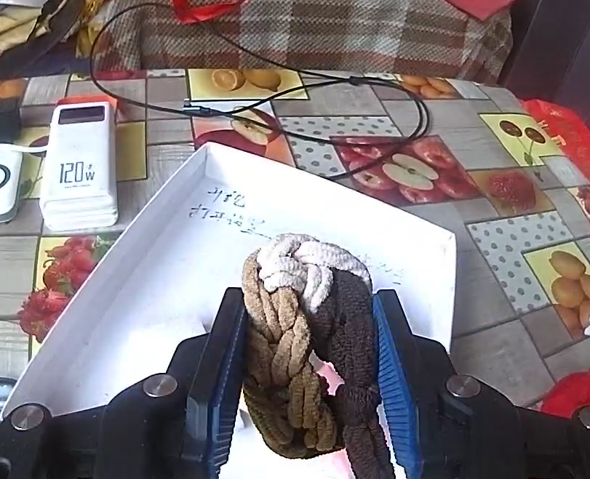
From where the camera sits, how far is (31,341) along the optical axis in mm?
288

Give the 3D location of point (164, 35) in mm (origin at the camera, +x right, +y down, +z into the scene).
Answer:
(-208, -316, 630)

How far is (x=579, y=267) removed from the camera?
17.52 inches

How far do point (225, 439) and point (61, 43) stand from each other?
0.72 m

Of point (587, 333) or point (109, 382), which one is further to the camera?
point (587, 333)

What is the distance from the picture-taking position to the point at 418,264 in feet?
1.33

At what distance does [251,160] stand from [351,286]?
11.97 inches

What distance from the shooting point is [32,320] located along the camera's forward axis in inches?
11.80

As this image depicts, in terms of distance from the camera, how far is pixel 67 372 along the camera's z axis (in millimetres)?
272

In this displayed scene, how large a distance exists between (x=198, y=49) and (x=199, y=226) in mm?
403

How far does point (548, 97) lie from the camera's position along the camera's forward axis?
862mm

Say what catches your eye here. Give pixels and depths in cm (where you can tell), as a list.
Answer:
- black cable (355, 81)
- white box (169, 275): 34.8 cm

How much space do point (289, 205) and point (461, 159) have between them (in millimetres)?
258

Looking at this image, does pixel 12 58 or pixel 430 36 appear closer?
pixel 12 58

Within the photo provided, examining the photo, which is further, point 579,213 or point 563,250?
point 579,213

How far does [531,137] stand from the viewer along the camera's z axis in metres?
0.61

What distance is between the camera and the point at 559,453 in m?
0.06

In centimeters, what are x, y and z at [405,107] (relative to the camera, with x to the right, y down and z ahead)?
(15.5, -18.3, 59.7)
